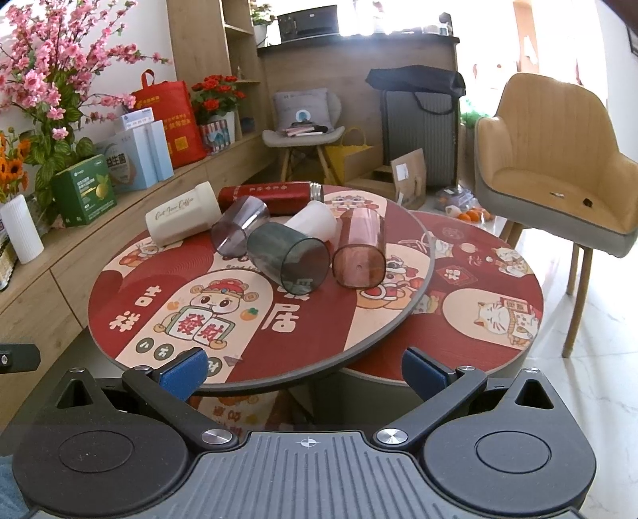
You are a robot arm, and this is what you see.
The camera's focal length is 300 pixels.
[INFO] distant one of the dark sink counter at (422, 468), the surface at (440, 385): Not in view
[INFO] depth at the counter at (159, 280): 0.407 m
[INFO] camera-to-green cup distance: 0.316 m
[INFO] the red flask at (271, 195)-the surface at (426, 115) closer to camera: The red flask at (271, 195)
